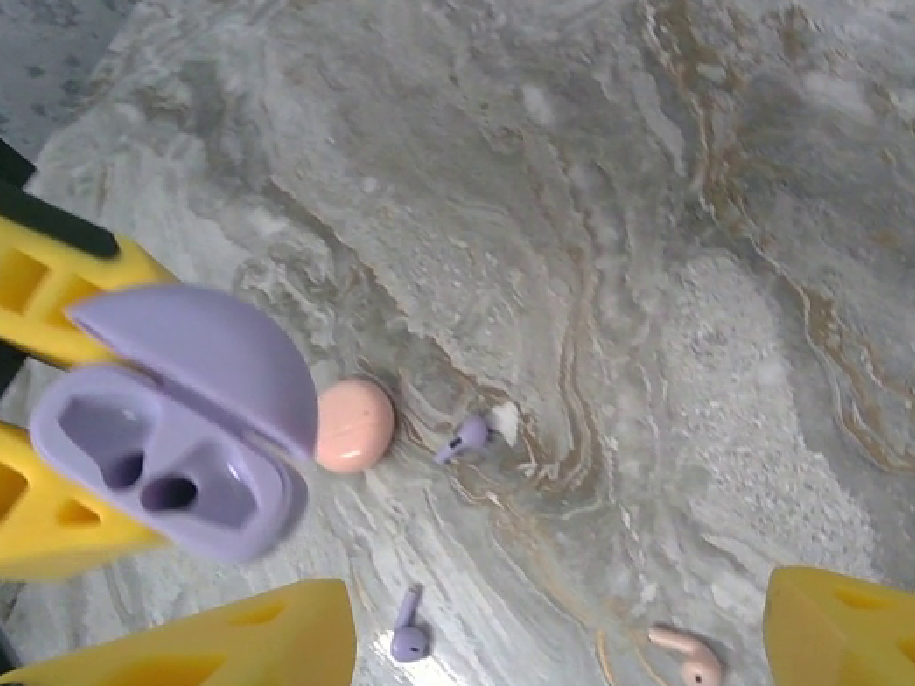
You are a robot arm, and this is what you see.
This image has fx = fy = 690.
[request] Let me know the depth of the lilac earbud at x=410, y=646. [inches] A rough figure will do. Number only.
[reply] 12
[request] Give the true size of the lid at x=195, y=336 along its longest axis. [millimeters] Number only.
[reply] 38
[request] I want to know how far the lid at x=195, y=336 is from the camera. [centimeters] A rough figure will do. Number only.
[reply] 11
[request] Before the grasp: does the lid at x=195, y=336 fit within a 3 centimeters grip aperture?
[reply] yep
